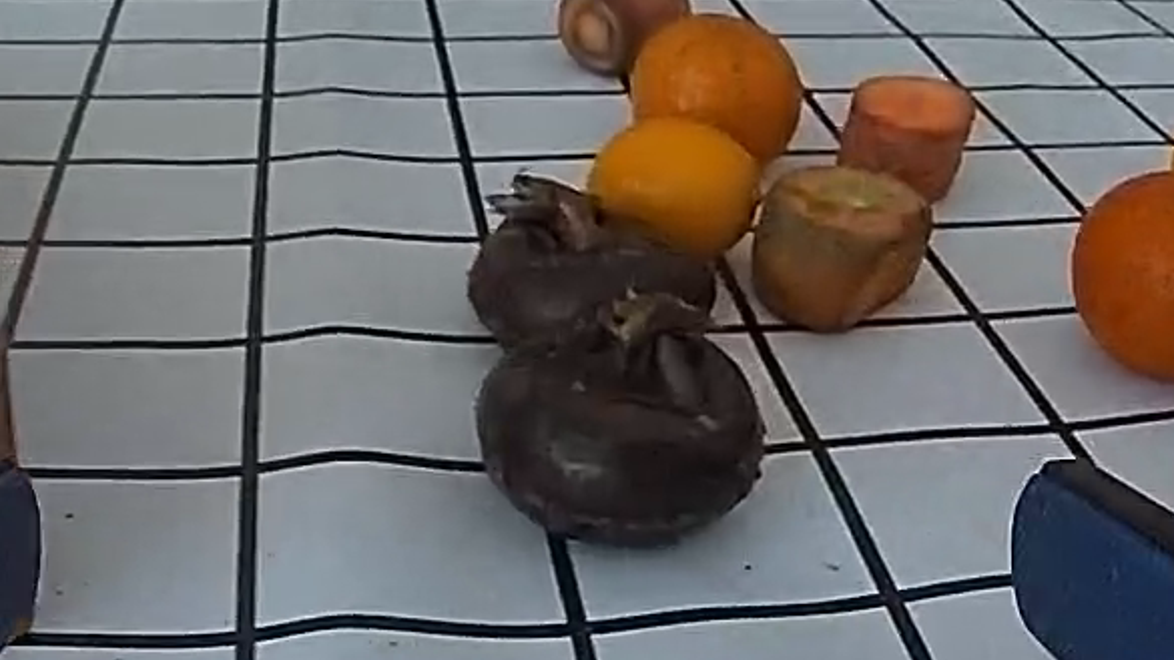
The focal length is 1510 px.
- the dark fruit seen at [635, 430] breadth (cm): 4.1
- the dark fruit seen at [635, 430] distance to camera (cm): 21.5
